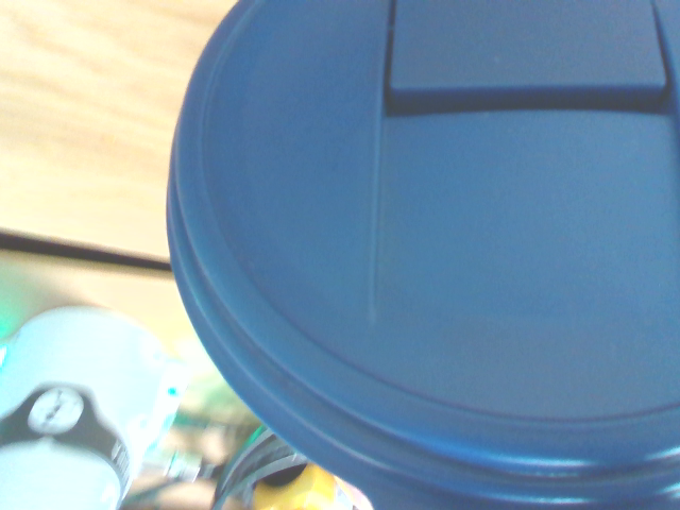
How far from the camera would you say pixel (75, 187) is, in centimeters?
In this image, the depth of pixel (75, 187) is roughly 38.5 centimeters.
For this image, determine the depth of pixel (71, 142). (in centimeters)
Measured from the camera, pixel (71, 142) is 36.9 centimeters away.
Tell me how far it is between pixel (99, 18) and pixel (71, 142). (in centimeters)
Pixel (71, 142) lies at a distance from pixel (99, 18) of about 7.5 centimeters.
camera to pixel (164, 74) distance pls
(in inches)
The distance from the camera to pixel (164, 74) is 13.8 inches.
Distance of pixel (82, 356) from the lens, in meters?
Pixel (82, 356) sits 0.600 meters from the camera.
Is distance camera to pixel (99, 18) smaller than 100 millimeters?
No
